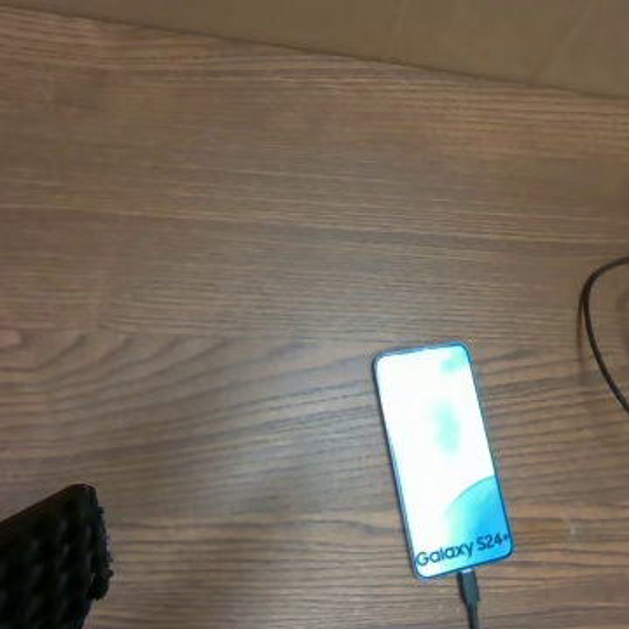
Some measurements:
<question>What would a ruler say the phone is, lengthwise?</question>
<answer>About 15.7 cm.</answer>
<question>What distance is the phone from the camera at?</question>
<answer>About 40.2 cm.</answer>
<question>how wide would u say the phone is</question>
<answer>About 7.2 cm.</answer>
